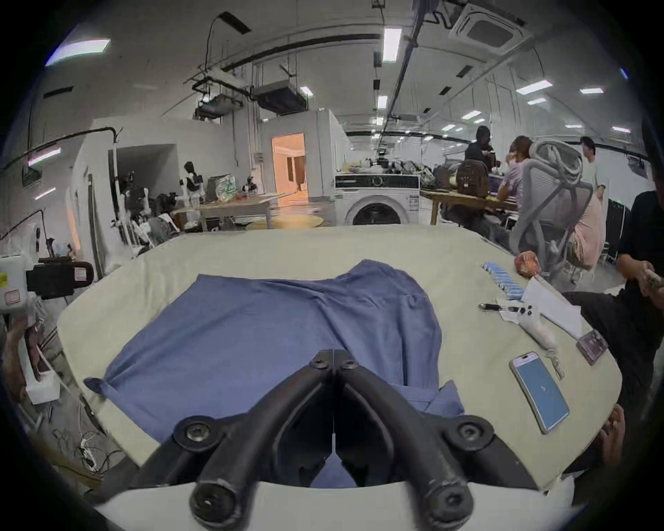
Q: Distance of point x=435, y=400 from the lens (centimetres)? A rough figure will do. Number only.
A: 18
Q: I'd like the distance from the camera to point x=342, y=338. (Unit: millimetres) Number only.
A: 305
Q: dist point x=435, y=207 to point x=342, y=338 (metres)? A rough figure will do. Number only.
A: 1.29
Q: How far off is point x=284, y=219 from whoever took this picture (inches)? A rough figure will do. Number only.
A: 80
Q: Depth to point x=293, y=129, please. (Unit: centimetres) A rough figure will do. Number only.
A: 516
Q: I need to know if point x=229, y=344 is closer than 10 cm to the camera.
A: no
